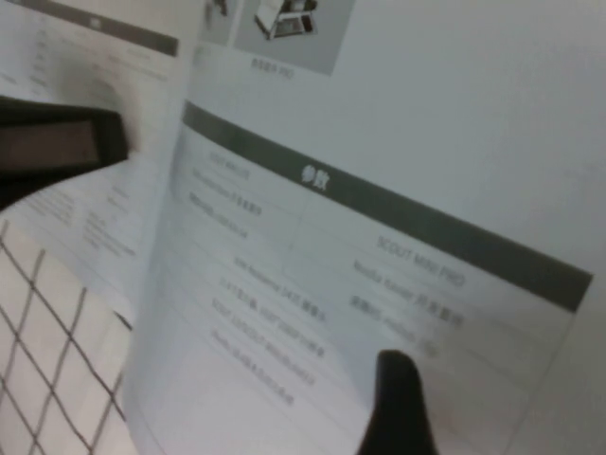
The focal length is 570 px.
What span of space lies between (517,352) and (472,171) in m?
0.047

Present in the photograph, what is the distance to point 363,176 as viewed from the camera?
0.558ft

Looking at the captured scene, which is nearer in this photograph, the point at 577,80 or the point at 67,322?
the point at 577,80

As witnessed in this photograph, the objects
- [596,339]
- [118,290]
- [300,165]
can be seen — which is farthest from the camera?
[118,290]

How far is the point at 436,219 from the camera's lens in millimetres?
155

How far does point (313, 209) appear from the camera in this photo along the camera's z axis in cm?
18.2

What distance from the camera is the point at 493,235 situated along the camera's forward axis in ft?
0.477

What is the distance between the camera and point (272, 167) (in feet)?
0.636

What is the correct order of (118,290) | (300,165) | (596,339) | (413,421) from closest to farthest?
(413,421), (596,339), (300,165), (118,290)

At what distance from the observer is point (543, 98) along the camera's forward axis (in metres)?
0.138

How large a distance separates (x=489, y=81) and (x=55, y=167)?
19.6cm

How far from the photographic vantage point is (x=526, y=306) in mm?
140

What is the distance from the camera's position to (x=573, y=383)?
13.5 cm

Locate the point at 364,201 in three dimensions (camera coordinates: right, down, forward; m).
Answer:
(0.019, -0.011, 0.170)

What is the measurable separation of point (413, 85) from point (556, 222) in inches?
2.11

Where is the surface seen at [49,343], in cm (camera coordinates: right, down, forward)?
(-14.9, 6.1, 34.2)

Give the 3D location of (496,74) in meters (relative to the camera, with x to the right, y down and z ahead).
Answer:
(0.049, -0.042, 0.145)

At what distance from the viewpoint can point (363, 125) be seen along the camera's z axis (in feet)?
0.557

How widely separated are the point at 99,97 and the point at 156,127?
0.046m

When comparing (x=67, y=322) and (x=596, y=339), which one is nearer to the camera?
(x=596, y=339)

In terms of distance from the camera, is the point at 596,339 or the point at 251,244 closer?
the point at 596,339

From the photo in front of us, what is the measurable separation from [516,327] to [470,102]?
0.191 feet

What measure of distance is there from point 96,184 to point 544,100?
22.2cm
